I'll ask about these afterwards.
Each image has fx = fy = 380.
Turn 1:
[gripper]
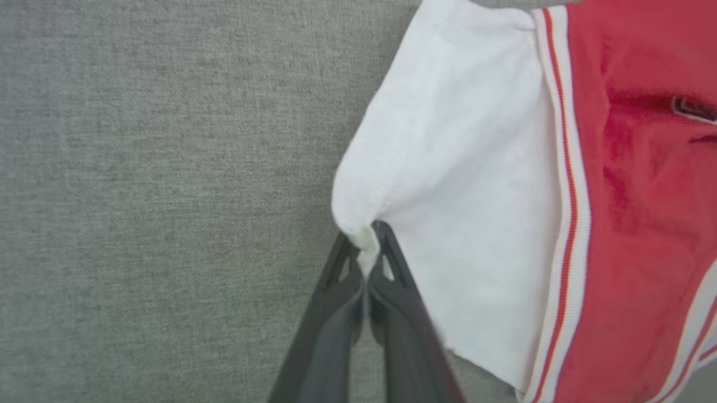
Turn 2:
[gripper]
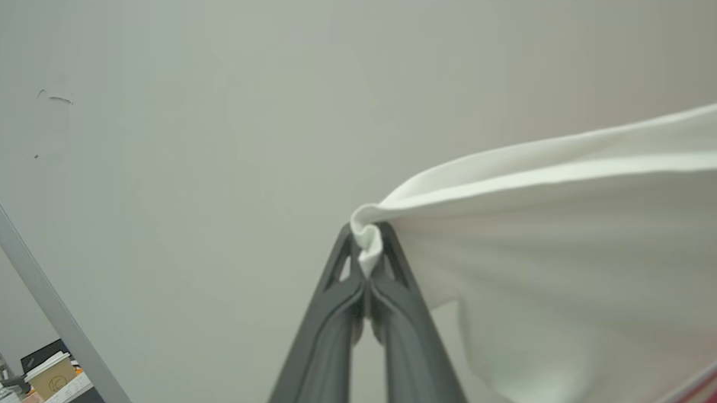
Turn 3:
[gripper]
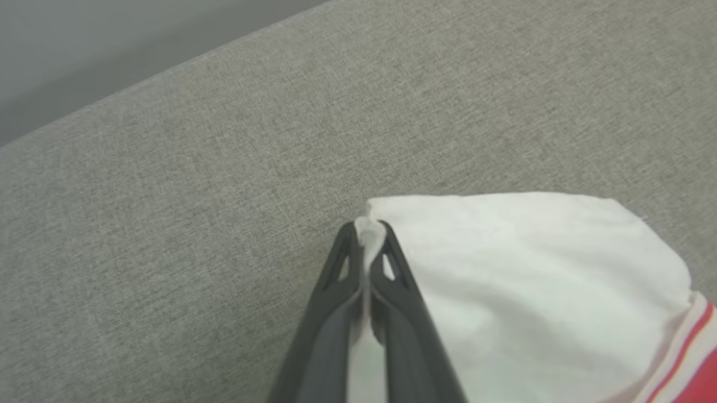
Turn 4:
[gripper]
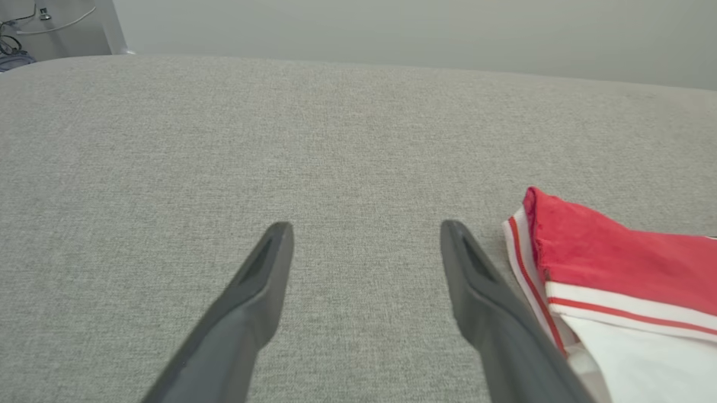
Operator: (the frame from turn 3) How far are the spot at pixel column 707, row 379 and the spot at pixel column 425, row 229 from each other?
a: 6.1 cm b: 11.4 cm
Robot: b: 11.4 cm
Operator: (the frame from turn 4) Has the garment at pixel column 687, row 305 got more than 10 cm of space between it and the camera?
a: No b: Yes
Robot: b: Yes
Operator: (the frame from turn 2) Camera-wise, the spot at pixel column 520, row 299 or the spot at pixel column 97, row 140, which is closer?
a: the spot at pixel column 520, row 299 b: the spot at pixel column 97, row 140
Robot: a: the spot at pixel column 520, row 299
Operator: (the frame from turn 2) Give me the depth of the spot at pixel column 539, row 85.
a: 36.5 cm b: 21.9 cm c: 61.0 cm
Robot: a: 36.5 cm
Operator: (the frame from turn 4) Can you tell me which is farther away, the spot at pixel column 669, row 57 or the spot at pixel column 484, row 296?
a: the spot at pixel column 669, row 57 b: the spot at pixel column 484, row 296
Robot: a: the spot at pixel column 669, row 57
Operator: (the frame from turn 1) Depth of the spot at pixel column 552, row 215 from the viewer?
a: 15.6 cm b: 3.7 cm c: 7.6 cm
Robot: a: 15.6 cm
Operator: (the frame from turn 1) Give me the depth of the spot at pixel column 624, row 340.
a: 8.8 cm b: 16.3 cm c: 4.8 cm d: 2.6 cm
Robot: b: 16.3 cm
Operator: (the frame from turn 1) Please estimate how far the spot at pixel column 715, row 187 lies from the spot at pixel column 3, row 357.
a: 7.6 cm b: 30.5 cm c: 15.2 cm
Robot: b: 30.5 cm
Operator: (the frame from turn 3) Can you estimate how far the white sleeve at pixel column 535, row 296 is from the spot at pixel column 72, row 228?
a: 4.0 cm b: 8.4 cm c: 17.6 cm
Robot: c: 17.6 cm
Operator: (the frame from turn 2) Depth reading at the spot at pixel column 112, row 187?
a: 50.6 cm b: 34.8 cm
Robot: b: 34.8 cm
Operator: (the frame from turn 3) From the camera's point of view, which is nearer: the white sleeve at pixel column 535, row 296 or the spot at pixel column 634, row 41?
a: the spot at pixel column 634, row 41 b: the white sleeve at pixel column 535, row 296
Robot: b: the white sleeve at pixel column 535, row 296
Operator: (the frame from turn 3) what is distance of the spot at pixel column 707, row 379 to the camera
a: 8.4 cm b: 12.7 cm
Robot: b: 12.7 cm
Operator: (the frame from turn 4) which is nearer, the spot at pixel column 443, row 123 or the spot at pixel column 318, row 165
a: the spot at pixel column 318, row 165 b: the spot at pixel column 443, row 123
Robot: a: the spot at pixel column 318, row 165
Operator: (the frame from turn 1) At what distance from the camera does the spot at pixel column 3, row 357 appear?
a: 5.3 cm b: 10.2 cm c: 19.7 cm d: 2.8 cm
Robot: b: 10.2 cm
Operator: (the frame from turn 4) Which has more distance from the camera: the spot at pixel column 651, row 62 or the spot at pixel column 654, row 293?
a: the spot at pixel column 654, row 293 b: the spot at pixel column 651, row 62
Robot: b: the spot at pixel column 651, row 62
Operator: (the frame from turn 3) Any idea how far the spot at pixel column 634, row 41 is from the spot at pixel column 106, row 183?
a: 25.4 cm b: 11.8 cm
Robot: a: 25.4 cm
